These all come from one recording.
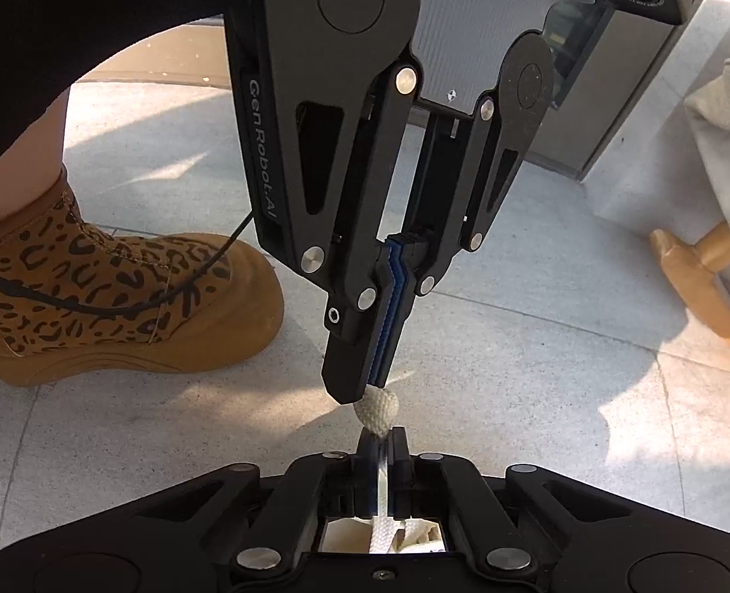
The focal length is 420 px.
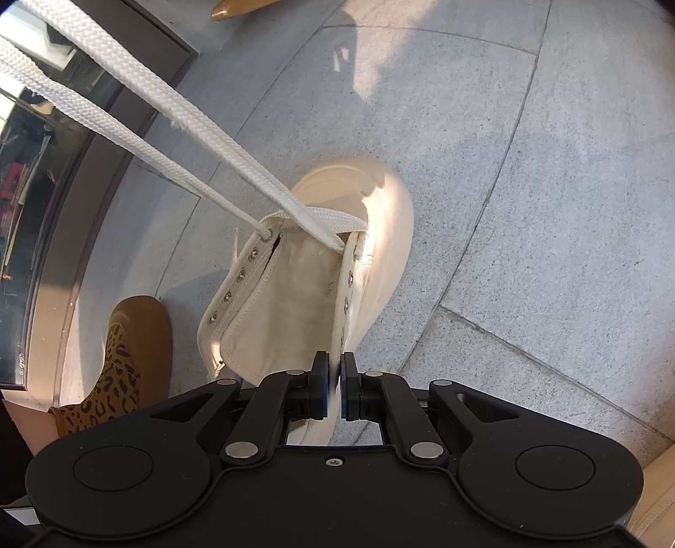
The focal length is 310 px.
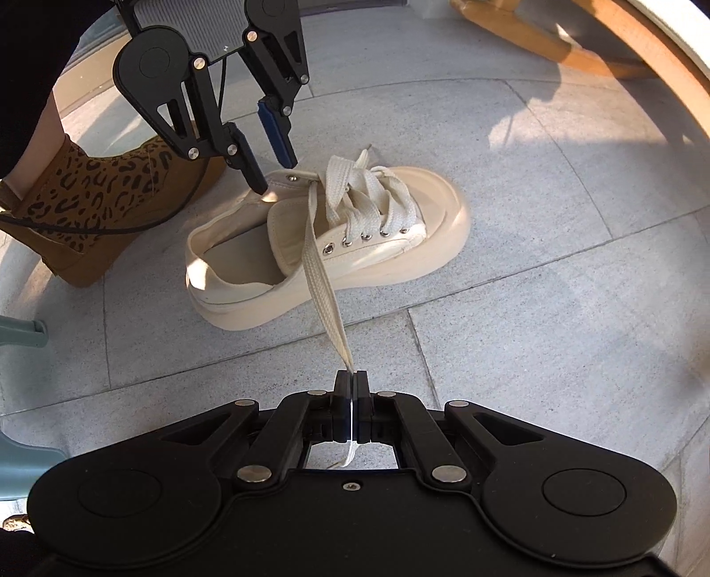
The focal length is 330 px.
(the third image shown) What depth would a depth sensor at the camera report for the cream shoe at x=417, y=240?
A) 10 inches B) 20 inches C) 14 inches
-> A
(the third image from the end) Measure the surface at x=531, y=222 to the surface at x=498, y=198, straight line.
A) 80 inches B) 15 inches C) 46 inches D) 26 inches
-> B
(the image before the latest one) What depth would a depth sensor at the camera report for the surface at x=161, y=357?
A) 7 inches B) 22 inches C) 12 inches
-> C
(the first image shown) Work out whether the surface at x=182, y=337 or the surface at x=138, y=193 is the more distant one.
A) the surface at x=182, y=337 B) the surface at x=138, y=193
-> B
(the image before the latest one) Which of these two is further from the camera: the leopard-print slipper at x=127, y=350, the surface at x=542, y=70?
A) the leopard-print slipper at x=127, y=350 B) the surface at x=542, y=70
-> A
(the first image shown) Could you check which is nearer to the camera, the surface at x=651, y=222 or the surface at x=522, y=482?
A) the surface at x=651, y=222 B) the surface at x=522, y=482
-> B
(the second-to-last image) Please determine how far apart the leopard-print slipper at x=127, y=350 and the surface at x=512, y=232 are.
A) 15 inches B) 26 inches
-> A
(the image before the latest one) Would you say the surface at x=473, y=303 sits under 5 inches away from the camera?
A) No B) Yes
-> A
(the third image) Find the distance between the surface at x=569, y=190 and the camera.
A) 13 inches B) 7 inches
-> A
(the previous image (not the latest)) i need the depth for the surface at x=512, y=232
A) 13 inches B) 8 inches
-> B
